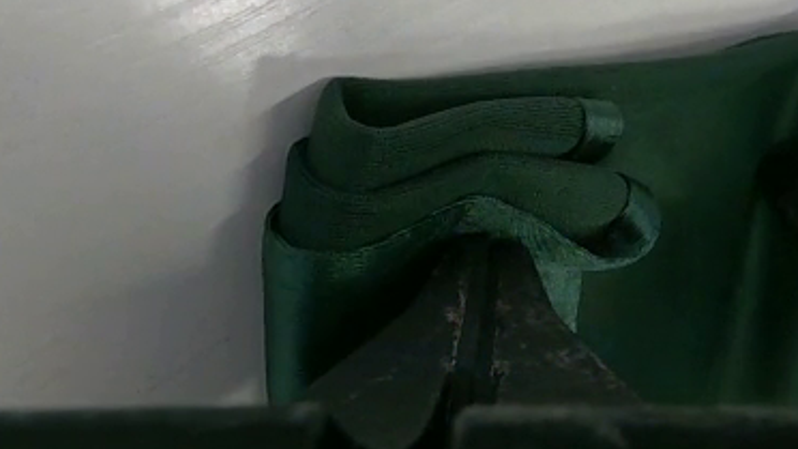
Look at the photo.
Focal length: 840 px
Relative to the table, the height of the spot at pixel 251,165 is 0.000 m.
